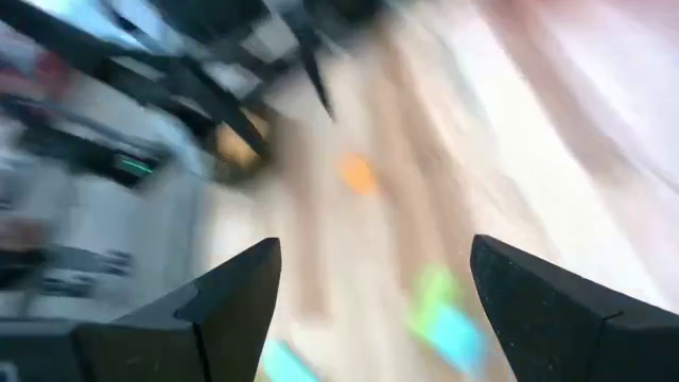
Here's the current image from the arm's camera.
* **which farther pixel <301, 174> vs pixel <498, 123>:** pixel <301, 174>
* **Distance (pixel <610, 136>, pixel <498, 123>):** 4in
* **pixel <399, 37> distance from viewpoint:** 19in
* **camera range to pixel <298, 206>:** 18in
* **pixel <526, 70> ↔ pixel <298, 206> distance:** 12in
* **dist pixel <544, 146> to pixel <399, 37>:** 11in
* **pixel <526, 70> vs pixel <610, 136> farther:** pixel <526, 70>
